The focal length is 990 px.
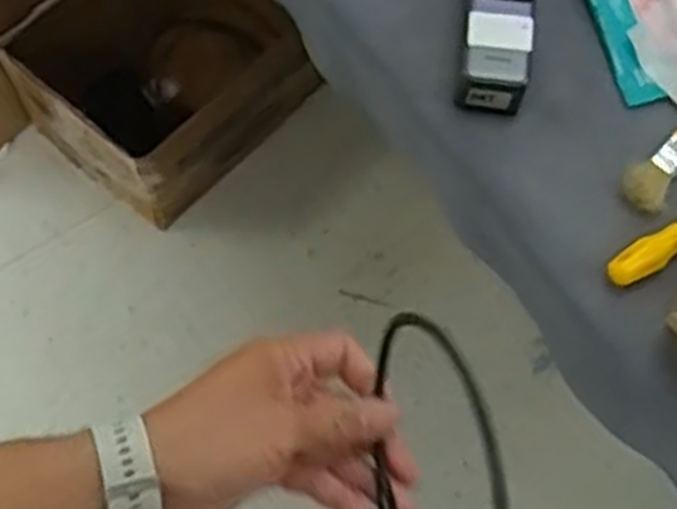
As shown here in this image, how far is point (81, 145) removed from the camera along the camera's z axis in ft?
4.574

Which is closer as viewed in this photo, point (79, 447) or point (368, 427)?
point (79, 447)

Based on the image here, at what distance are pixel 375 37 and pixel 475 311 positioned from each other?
0.735 m

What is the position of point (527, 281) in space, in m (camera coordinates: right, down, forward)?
(0.155, 0.022, 0.804)

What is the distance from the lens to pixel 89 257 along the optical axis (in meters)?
1.536

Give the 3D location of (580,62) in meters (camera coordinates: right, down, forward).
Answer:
(0.198, -0.157, 0.808)

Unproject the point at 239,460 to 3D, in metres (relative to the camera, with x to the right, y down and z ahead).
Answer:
(-0.045, 0.093, 0.446)

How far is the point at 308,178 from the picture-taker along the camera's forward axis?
1546 mm

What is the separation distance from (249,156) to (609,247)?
0.906m

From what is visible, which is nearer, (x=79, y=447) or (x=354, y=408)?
(x=79, y=447)

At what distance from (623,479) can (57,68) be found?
1.025 meters

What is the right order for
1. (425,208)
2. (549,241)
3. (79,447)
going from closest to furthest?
(79,447)
(549,241)
(425,208)

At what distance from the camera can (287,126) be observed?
5.178ft

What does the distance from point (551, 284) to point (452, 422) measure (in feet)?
2.207

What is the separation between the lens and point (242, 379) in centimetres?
45.9

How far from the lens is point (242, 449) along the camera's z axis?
446 millimetres

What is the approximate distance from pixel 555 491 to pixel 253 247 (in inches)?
22.97

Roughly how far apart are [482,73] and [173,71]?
0.930m

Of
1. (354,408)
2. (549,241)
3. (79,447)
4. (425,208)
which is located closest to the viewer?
(79,447)

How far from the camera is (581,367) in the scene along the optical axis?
800 millimetres

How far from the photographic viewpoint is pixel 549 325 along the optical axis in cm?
80.7

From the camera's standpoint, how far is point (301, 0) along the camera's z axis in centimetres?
87.8

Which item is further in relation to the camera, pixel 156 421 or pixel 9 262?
pixel 9 262
